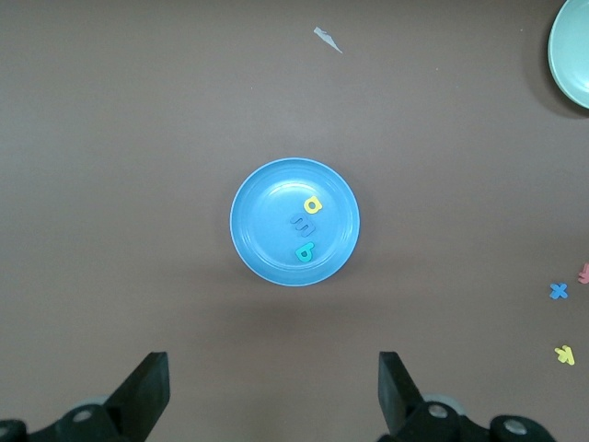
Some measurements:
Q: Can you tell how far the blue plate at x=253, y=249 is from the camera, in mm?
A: 560
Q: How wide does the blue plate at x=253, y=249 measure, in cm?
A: 19.9
